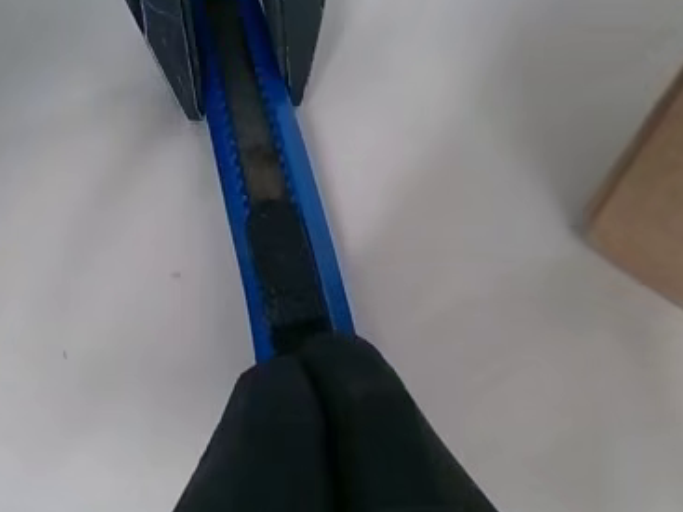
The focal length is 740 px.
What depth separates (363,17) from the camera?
0.464 feet

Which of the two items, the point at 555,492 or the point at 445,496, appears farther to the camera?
the point at 555,492

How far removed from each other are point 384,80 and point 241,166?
34 millimetres

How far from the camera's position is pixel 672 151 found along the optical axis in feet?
0.295

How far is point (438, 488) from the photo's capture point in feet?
0.204

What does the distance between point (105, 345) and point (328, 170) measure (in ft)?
0.154

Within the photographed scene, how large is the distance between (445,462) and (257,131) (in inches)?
2.72

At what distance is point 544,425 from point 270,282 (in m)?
0.044

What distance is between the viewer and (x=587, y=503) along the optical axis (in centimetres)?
10.0

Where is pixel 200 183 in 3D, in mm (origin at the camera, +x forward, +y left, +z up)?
(123, 24, 12)

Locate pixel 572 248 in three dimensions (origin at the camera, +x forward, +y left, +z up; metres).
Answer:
(0.117, -0.035, 0.001)

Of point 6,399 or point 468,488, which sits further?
point 6,399

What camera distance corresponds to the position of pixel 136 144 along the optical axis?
12.8cm

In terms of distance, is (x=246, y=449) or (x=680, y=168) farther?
(x=680, y=168)

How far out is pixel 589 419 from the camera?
0.105 m

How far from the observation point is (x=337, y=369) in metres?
0.077

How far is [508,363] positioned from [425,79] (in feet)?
0.178

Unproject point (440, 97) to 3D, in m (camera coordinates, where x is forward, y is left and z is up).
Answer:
(0.132, -0.017, 0.027)

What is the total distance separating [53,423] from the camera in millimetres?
106

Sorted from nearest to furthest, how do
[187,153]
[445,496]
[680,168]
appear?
[445,496]
[680,168]
[187,153]

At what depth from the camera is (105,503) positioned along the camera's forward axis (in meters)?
0.100

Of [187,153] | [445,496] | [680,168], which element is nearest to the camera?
[445,496]

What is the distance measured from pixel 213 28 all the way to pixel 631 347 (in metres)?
0.087
